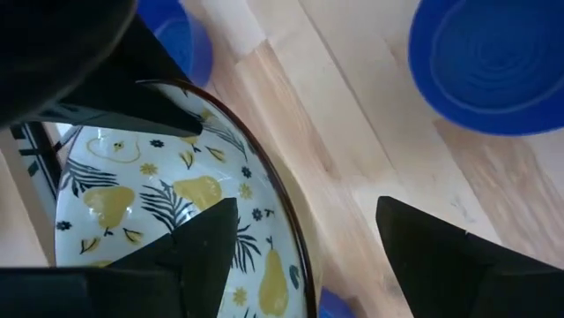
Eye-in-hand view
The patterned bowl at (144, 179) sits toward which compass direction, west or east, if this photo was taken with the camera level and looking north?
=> West.
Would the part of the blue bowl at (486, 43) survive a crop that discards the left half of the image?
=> Yes.
